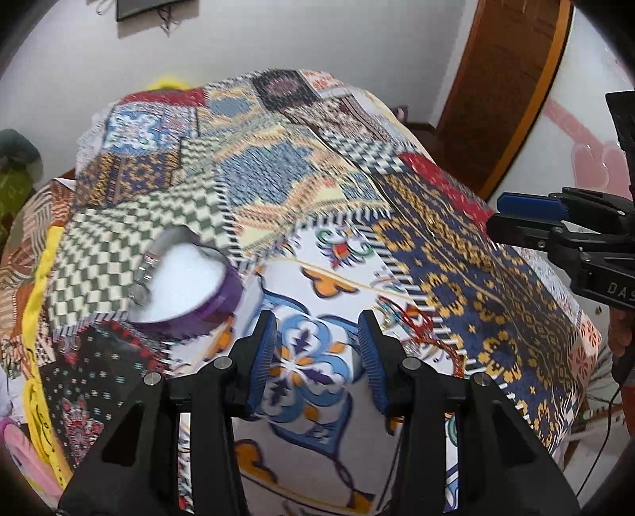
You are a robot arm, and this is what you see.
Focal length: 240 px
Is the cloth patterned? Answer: Yes, it has a colourful patchwork pattern.
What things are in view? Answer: A patchwork-patterned cloth, a purple container with a white inside, a metal chain or bracelet, black gripper fingers with blue pads, a brown door and a wall with pink hearts.
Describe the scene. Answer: A black gripper with blue pads reaches over a surface covered in a colourful patchwork-patterned cloth. A purple container with a white inside sits on the cloth, with a metal chain or bracelet at its edge. Behind are pale walls, a brown wooden door and pink heart shapes.
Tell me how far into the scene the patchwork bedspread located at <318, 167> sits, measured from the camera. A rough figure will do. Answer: 10in
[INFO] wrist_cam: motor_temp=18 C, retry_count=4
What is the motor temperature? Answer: 18 C
